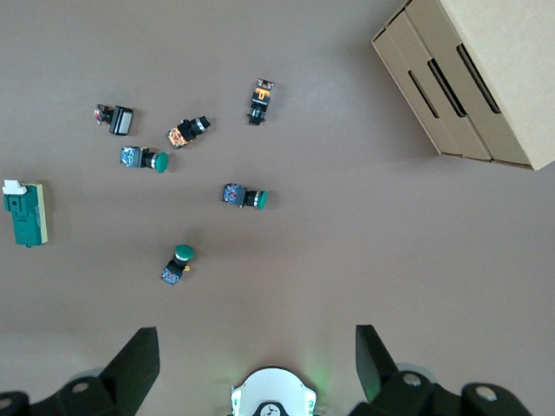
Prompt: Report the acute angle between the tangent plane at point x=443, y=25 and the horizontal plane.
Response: around 90 degrees

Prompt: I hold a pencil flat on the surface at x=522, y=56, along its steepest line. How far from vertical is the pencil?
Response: around 90 degrees

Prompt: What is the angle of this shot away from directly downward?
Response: around 13 degrees

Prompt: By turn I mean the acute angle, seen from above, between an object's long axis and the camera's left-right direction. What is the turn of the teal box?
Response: around 88 degrees

